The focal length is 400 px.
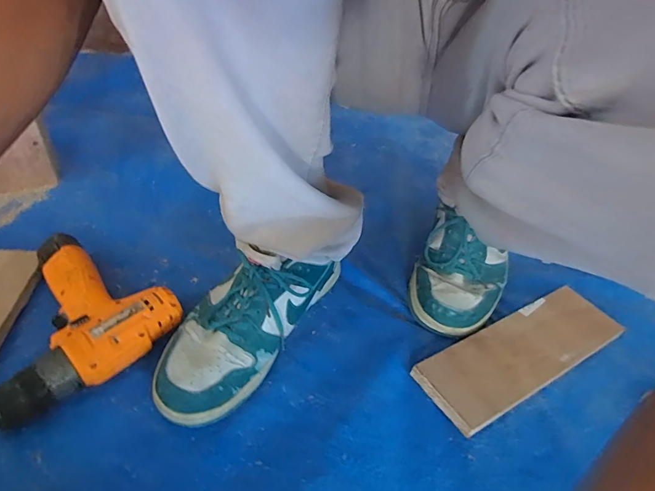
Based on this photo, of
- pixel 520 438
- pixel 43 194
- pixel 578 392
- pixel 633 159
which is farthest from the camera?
pixel 43 194

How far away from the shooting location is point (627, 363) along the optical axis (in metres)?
0.478

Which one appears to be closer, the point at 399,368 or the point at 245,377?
the point at 245,377

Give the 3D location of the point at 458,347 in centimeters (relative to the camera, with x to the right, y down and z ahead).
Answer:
(13.9, 11.0, 44.8)

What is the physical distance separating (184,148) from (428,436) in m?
0.339

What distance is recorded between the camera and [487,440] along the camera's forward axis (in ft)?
1.304

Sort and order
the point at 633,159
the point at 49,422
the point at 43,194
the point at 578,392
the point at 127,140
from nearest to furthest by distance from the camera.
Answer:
1. the point at 633,159
2. the point at 49,422
3. the point at 578,392
4. the point at 43,194
5. the point at 127,140

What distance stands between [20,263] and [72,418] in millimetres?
227

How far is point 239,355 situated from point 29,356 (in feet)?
0.773

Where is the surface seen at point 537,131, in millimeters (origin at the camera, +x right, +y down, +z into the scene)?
(73, -40, 149)

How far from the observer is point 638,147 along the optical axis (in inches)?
4.54

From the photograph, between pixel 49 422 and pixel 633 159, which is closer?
pixel 633 159

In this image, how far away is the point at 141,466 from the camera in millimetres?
340

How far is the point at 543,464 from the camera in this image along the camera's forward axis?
384mm

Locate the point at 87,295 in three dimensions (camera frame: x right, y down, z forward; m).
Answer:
(-0.258, 0.054, 0.415)

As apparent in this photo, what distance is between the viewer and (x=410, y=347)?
463 millimetres

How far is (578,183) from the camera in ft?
0.461

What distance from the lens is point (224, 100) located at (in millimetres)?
214

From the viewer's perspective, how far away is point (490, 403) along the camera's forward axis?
405 millimetres

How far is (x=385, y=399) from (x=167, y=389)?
21.0 cm

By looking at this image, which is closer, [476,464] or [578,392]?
[476,464]

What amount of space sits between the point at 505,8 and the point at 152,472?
0.414 meters

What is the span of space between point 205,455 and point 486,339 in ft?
1.034
